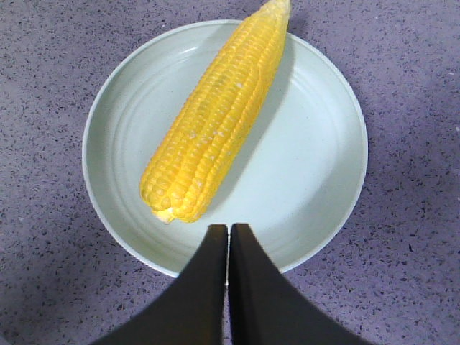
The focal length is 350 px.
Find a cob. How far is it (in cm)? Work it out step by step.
Pixel: (185, 172)
Opposite edges: (193, 91), (252, 125)
Span in the image = √((252 - 193)² + (125 - 91)²) = 68 px
True span ≈ 4.5 cm
Distance from the camera = focal length × true span / span in the image = 350 × 4.5 / 68 = 23.2 cm
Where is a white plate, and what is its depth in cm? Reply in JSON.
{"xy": [292, 183], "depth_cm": 25.7}
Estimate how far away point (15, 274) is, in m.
0.247
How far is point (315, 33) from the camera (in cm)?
30.6
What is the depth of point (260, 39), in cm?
23.9
